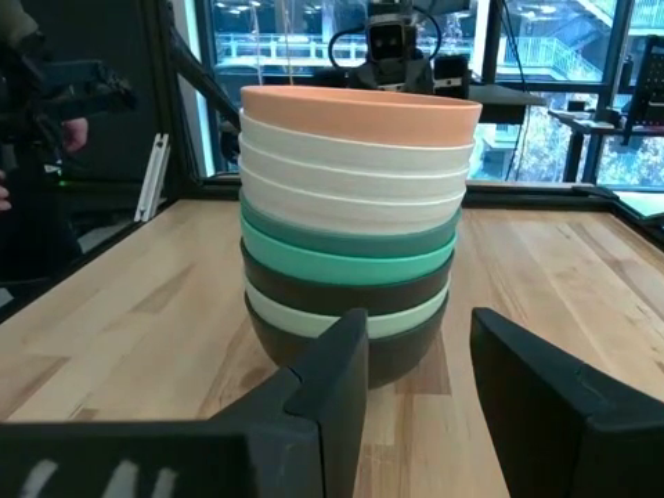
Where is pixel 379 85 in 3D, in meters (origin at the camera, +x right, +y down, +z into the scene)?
(0.058, -0.197, 0.541)

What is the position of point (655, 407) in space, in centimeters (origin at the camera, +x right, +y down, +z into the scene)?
(4.5, 2.2, 5.7)

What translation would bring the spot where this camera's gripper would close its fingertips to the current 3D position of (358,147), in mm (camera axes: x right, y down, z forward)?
(-9, -69, 118)

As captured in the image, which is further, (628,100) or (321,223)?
(628,100)

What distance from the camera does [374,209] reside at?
24.0 centimetres

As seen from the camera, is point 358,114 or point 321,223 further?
point 321,223

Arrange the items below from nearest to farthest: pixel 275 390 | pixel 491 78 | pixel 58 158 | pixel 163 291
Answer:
pixel 275 390 → pixel 163 291 → pixel 58 158 → pixel 491 78

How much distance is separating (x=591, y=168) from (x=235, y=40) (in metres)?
2.999

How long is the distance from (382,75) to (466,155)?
32.8 centimetres

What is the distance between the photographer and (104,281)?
0.525 metres

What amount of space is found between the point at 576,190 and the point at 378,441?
668mm

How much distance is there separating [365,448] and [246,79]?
3.838 meters

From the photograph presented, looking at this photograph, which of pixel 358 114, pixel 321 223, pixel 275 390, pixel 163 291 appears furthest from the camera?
pixel 163 291

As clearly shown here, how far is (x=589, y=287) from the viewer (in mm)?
484

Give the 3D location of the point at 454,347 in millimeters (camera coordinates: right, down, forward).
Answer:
(109, 88, 391)

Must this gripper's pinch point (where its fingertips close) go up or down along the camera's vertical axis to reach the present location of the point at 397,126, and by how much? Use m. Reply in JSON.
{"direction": "up", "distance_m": 0.079}

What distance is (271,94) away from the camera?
235 millimetres

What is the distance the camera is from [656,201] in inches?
130.36

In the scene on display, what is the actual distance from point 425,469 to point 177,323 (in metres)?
0.270

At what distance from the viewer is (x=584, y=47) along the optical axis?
3.389 m

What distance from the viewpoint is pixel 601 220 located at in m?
0.677

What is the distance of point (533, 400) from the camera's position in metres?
0.070

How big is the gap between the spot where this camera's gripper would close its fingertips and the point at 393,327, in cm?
16.8

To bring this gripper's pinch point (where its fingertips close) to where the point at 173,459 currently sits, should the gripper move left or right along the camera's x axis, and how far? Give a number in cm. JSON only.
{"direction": "left", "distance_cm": 3.5}

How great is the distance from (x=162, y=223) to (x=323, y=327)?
0.496 metres

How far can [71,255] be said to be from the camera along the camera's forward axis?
2.109ft
